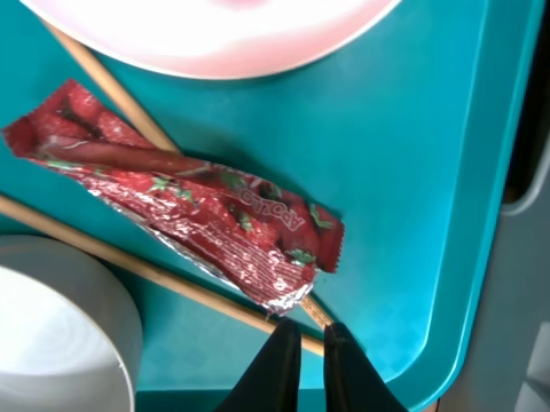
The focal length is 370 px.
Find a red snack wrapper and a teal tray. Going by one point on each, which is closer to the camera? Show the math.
Red snack wrapper: at (186, 206), depth ≈ 14.8 cm
Teal tray: at (427, 172), depth ≈ 17.8 cm
Comparison: 14.8 < 17.8
Closer to the camera: red snack wrapper
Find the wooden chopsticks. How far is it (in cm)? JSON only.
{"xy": [118, 258], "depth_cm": 17.2}
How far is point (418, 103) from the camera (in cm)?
16.8
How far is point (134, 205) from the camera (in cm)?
14.8
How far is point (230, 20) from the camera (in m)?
0.139
